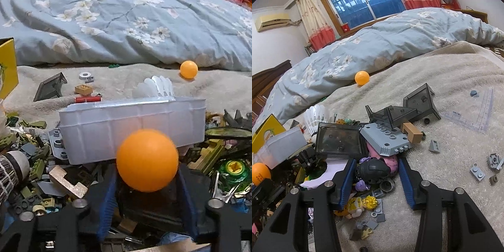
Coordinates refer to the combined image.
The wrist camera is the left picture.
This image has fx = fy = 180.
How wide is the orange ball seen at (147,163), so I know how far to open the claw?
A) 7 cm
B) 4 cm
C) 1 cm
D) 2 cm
B) 4 cm
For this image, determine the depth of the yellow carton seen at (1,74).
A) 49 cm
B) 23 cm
B) 23 cm
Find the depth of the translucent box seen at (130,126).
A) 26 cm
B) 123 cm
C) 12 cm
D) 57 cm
C) 12 cm
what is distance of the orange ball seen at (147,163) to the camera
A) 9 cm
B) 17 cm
A) 9 cm
